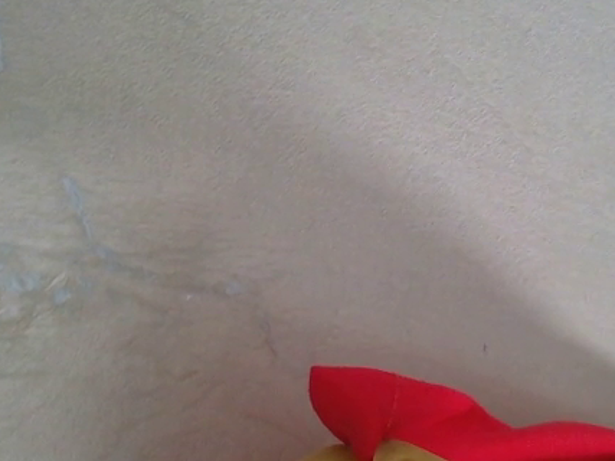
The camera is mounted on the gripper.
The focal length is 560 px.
deeper of the point at x=399, y=29 and the point at x=33, y=228 = The point at x=399, y=29.
depth reading for the point at x=300, y=261 = 7 inches.
range to the point at x=356, y=6 = 7 inches.
the point at x=228, y=216 depth (from camera) = 7 inches.
the point at x=333, y=412 range from camera = 4 inches.
distance between the point at x=333, y=412 and the point at x=300, y=261 = 3 inches.
